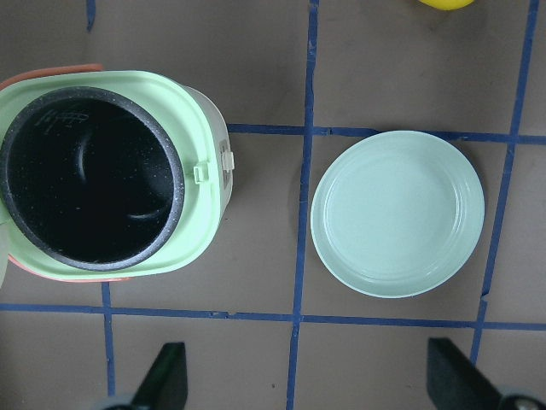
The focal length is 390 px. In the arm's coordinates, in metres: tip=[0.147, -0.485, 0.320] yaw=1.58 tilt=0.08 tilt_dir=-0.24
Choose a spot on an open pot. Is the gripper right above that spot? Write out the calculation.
Open pot: pixel (90, 175)
Going straight down, the gripper lands at: (290, 207)
Offset right in the picture ~ -0.208 m
Offset up in the picture ~ 0.048 m
Picture right, in the arm's axes = (cos(yaw), sin(yaw)) = (cos(1.58), sin(1.58)) = (-0.009, 1.000)
Picture up, in the arm's axes = (-sin(yaw), cos(yaw)) = (-1.000, -0.009)
Move = offset right * picture right + offset up * picture up = -0.208 * (-0.009, 1.000) + 0.048 * (-1.000, -0.009) = (-0.046, -0.208) m
Target = tip + move = (0.147, -0.485) + (-0.046, -0.208) = (0.101, -0.693) m
Length of the move = sqrt((-0.046)**2 + (-0.208)**2) = 0.213 m
Lined up (within 0.02 m)? 0.213 >= 0.02, so no
